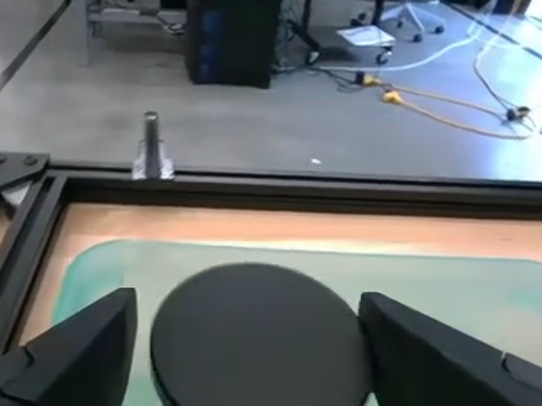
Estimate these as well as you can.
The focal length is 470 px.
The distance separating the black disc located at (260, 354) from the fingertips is 1.6 cm.
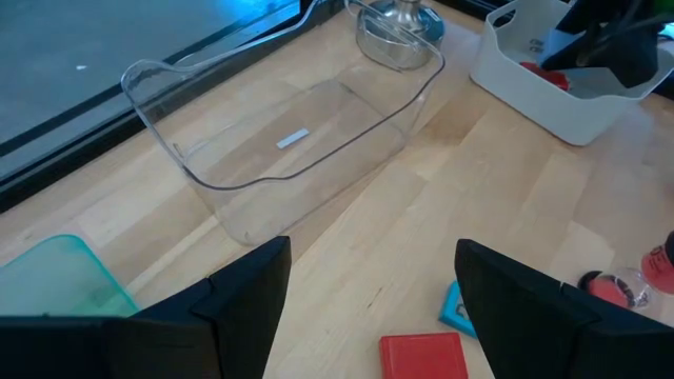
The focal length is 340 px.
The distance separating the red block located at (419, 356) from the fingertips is 18.5 cm.
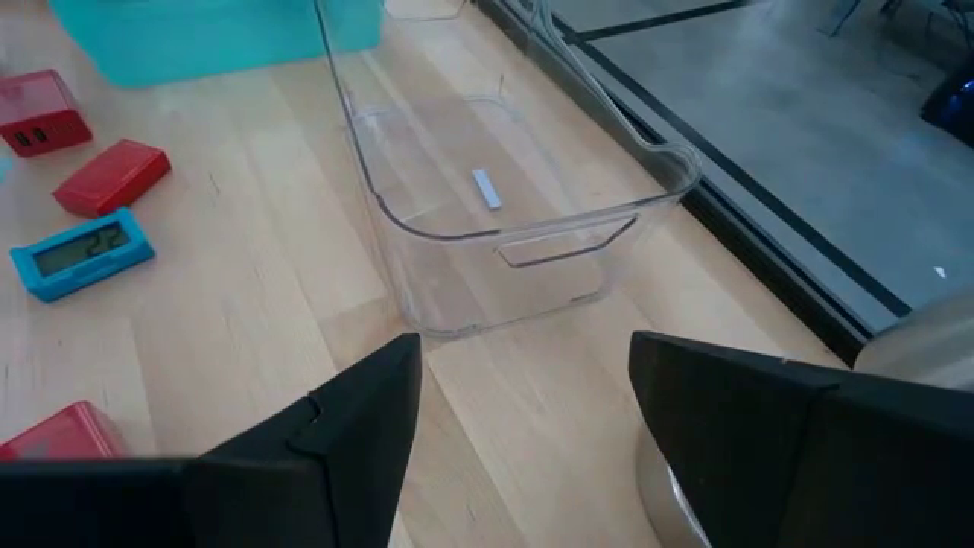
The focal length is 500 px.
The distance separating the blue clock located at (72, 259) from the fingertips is 31.4 cm.
